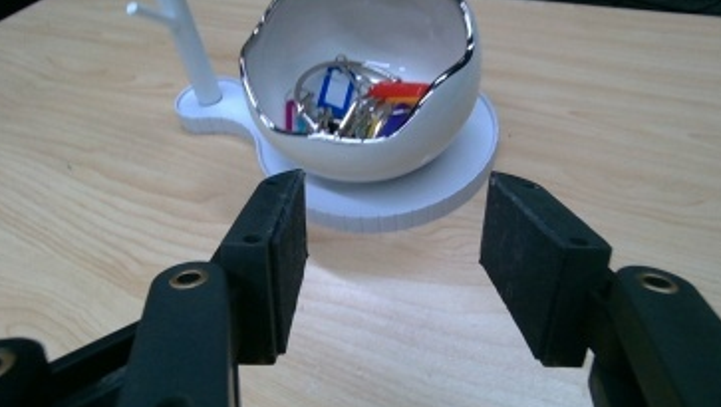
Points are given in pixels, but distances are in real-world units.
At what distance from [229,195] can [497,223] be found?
0.232m

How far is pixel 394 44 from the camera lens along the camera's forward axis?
0.294 meters

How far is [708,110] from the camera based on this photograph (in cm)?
29.8

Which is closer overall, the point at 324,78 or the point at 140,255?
the point at 140,255

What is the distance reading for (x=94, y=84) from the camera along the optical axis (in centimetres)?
41.5

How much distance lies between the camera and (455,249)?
0.247 meters

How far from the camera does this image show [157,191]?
306 mm

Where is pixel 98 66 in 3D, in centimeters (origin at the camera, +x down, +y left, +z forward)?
(-14.1, 27.0, 43.7)

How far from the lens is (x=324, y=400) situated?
0.202m

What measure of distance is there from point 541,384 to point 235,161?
239 millimetres

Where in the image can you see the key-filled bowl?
(368,132)

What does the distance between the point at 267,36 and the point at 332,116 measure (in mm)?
63

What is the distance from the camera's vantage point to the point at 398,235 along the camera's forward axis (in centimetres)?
25.8

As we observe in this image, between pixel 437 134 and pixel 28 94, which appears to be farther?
pixel 28 94

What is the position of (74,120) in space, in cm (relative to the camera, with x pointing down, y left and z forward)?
(-7.4, 25.4, 37.8)

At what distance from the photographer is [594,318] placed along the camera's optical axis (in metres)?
0.073

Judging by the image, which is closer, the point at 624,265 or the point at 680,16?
the point at 624,265

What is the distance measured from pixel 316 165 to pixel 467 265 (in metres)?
0.099
